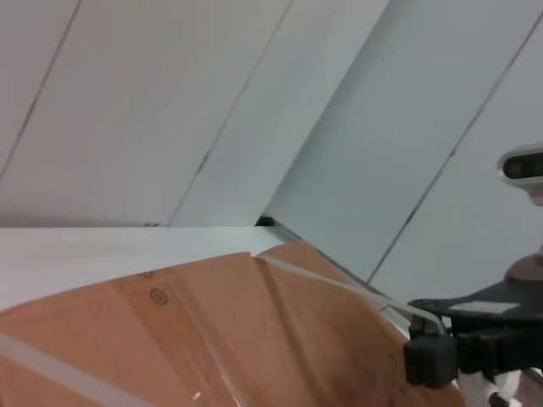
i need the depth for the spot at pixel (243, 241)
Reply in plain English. The spot at pixel (243, 241) appears at a camera distance of 125.1 centimetres.
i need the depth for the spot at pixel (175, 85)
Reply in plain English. The spot at pixel (175, 85) appears at a camera distance of 87.2 centimetres.
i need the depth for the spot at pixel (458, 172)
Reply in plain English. The spot at pixel (458, 172) appears at a camera distance of 121.2 centimetres.
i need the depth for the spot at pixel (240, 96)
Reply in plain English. The spot at pixel (240, 96) appears at a camera distance of 102.8 centimetres.
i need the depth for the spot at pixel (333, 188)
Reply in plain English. The spot at pixel (333, 188) appears at a camera distance of 135.8 centimetres.
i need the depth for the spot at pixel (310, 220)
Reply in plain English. The spot at pixel (310, 220) appears at a camera distance of 139.2 centimetres.
